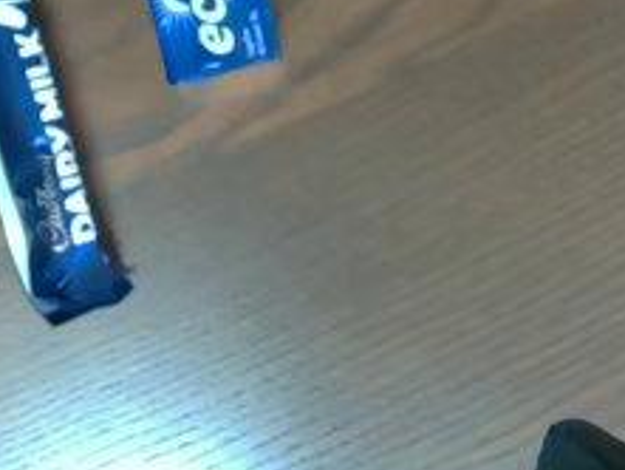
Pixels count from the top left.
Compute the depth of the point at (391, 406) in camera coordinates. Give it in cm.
~34.5 centimeters
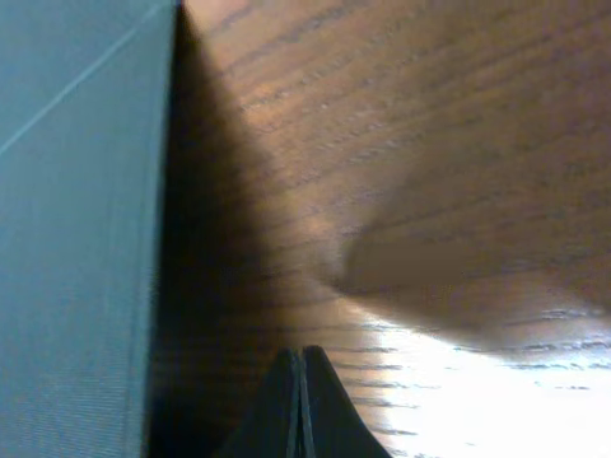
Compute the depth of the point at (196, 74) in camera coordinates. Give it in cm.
~12.1 centimeters
